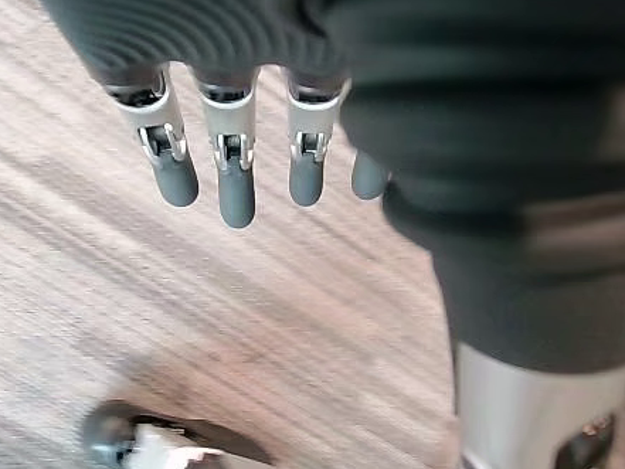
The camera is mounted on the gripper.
**Question:** If I'm looking through this camera, how far away is pixel (611, 414)? Answer in millimetres. Roughly is fine.
**Answer:** roughly 62 millimeters

**Question:** Tell me how far into the scene pixel (19, 196) sits, measured from the camera. Answer in millimetres. Roughly is fine.
**Answer:** roughly 420 millimeters

**Question:** Is pixel (400, 275) farther from the camera than pixel (540, 169)?
**Answer:** yes

**Question:** If I'm looking through this camera, how far away is pixel (396, 295)? Answer in millimetres. Roughly is fine.
**Answer:** roughly 517 millimeters

